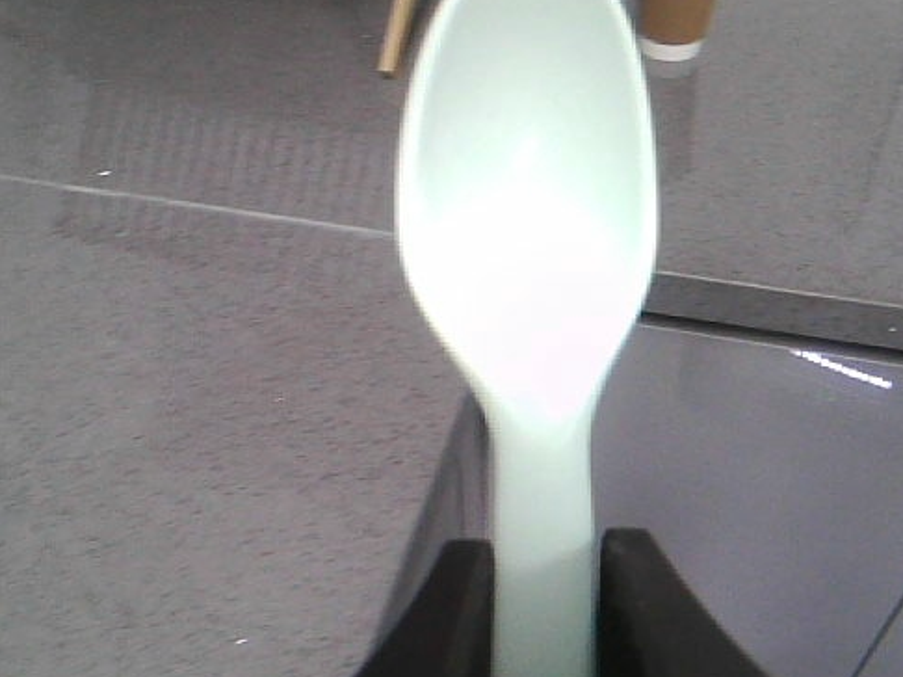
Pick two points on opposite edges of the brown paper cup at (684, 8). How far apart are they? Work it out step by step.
Real span ≈ 6.4 cm
Endpoints: (642, 7), (713, 10)
Span in pixels = √((713 - 642)² + (10 - 7)²) = 71 px
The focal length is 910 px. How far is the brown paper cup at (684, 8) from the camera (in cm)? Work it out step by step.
Depth = focal length × real span / span in pixels = 910 × 6.4 / 71 = 82.0 cm
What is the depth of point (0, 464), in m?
0.525
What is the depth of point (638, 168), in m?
0.144
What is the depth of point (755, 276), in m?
0.658
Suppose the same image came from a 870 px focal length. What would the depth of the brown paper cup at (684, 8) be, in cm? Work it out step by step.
Depth = focal length × real span / span in pixels = 870 × 6.4 / 71 = 78.4 cm
